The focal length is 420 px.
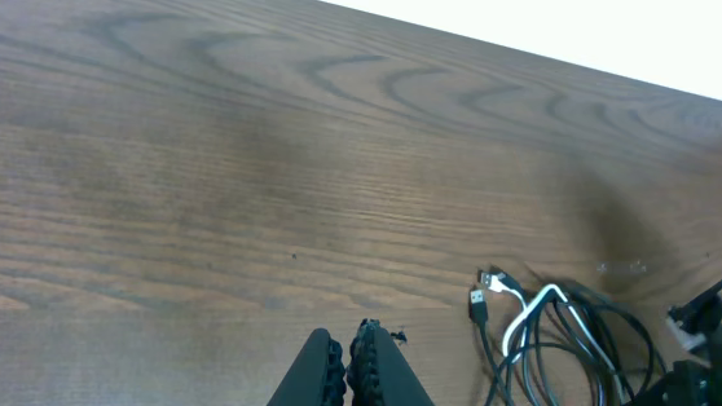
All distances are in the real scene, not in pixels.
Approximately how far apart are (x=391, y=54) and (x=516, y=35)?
0.645ft

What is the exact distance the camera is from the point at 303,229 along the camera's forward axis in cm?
38.0

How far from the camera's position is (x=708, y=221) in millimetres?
608

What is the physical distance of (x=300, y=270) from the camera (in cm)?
36.5

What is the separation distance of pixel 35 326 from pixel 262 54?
0.307 meters

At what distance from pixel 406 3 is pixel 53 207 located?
426 millimetres

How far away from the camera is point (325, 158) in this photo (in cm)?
41.4

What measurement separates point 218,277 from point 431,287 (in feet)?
0.648

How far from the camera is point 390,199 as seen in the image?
0.425 meters

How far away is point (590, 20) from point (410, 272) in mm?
426

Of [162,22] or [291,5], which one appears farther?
[291,5]

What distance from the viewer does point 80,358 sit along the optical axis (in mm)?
285

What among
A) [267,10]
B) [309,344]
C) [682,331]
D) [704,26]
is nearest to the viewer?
[309,344]

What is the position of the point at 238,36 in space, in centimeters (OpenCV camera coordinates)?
(-12.6, -17.1, 42.9)

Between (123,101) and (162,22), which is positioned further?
(162,22)

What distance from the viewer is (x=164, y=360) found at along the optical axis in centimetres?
30.4

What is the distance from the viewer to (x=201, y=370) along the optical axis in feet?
1.018

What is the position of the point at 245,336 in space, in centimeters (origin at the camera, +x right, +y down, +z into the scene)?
(-9.2, 10.6, 33.0)

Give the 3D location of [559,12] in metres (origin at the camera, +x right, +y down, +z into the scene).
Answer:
(0.253, -0.243, 0.539)

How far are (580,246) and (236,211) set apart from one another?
39.3 cm

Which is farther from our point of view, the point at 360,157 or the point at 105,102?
the point at 360,157

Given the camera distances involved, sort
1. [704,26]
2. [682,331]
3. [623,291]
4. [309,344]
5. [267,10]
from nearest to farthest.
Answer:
[309,344]
[682,331]
[267,10]
[623,291]
[704,26]

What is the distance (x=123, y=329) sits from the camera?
301 millimetres
